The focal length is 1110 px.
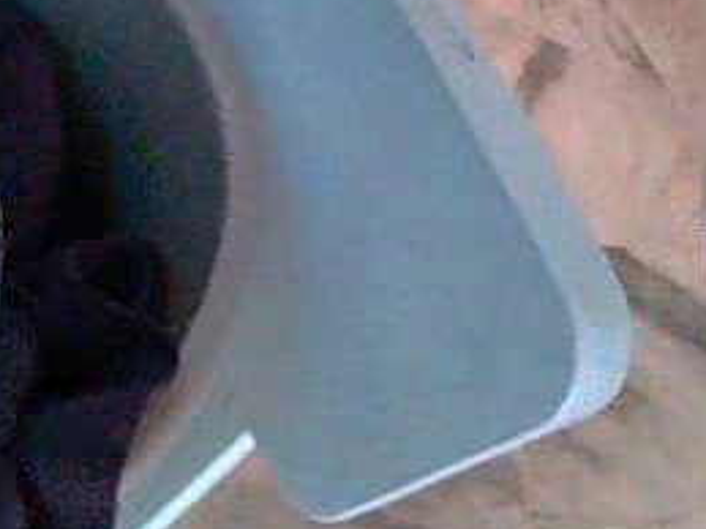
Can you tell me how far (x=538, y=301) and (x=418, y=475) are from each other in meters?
0.10

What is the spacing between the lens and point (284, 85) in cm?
46.2

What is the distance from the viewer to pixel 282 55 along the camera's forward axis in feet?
1.51

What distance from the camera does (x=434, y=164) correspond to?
1.345 feet

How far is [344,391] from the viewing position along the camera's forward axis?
0.46m

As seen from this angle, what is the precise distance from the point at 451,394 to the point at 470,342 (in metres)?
0.02

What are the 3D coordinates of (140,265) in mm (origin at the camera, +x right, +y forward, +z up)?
(-77, 393, 0)

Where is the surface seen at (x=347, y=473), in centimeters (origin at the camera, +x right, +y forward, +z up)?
(-0.3, 47.0, -8.5)

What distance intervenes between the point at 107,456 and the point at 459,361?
157 millimetres

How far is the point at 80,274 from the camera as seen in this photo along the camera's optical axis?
1.217 ft

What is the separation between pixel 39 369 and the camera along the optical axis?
0.33m

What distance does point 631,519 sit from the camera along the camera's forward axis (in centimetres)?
120.1

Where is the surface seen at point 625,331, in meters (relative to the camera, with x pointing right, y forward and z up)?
(0.092, 0.384, -0.022)

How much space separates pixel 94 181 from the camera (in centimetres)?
46.4

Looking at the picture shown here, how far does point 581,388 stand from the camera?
0.38 m
